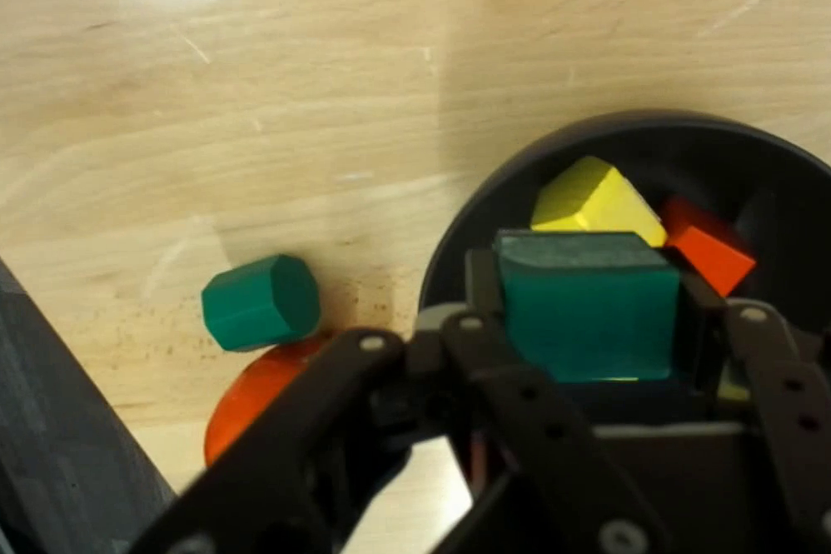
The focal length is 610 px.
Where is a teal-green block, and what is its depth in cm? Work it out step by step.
Position in the image: (587, 325)
Opposite edges: (504, 305), (679, 309)
Size in pixels = √((679 − 504)² + (309 − 305)²) = 175 px
Real size ≈ 4.1 cm
Depth = focal length × real size / size in pixels = 610 × 4.1 / 175 = 14.3 cm
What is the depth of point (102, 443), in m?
1.464
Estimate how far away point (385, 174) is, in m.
0.283
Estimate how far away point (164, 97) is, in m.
0.278
